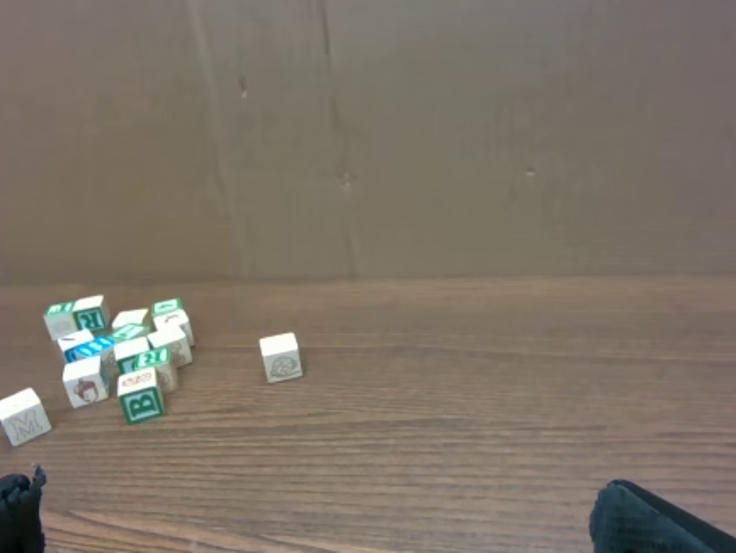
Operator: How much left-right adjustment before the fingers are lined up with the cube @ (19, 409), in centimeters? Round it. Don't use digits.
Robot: Twenty-five centimetres left.
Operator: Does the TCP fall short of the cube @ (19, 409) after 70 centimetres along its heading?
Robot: No.
